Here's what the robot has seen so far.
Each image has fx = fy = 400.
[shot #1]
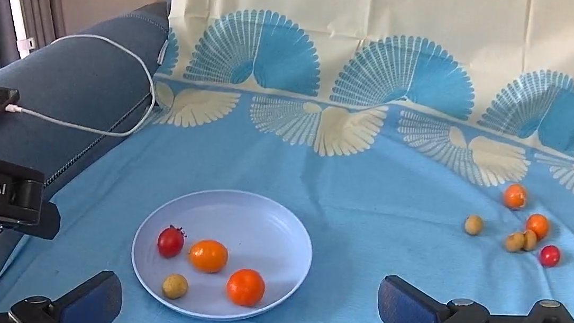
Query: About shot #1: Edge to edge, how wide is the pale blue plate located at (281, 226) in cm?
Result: 19.2
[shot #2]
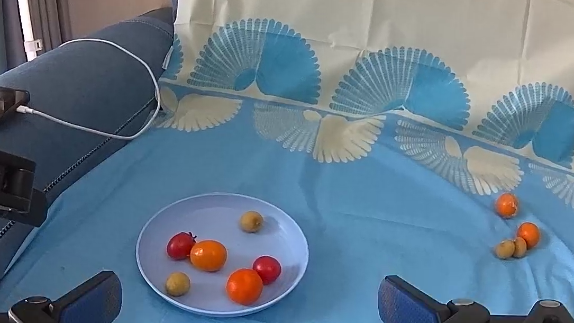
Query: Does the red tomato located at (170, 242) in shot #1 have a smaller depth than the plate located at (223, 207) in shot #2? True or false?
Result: true
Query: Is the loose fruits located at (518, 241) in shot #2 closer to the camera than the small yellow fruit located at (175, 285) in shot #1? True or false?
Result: false
